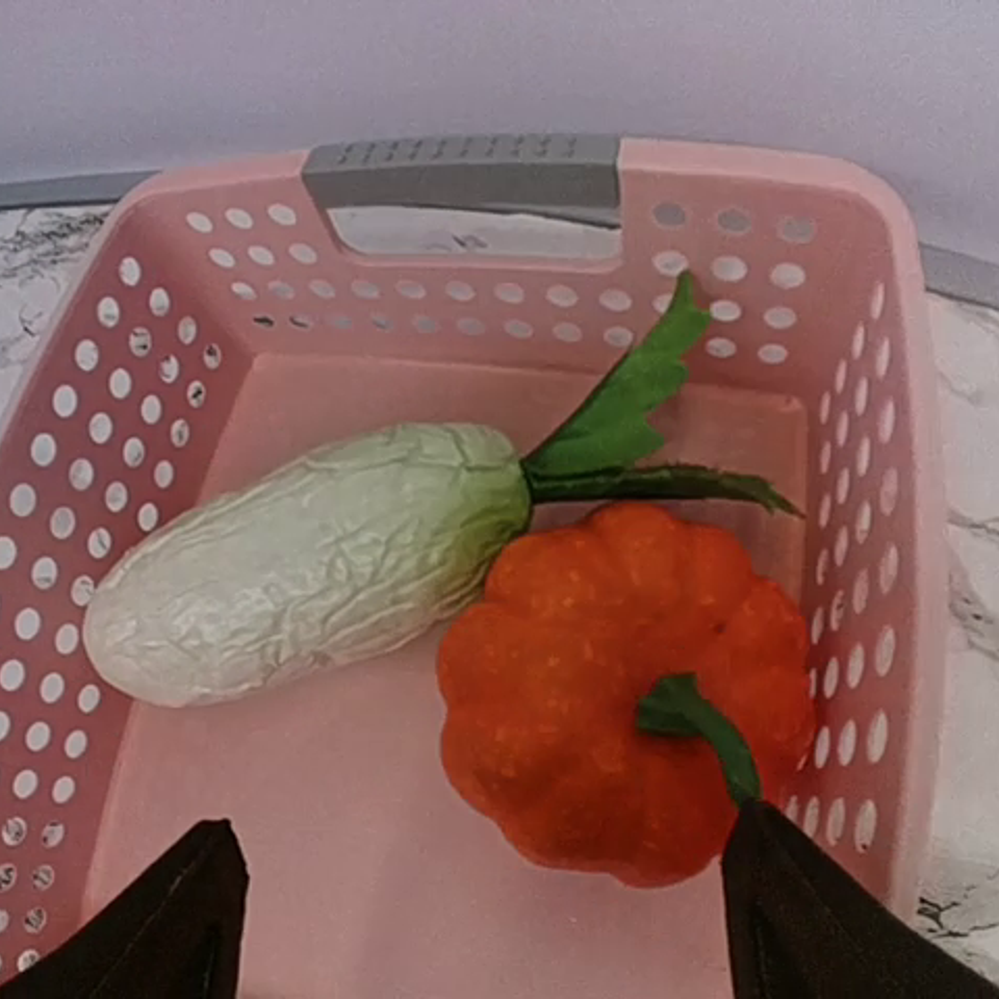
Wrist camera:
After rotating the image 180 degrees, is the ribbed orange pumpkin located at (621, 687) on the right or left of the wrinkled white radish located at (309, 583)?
left
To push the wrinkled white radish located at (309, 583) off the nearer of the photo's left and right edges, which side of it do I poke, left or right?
right
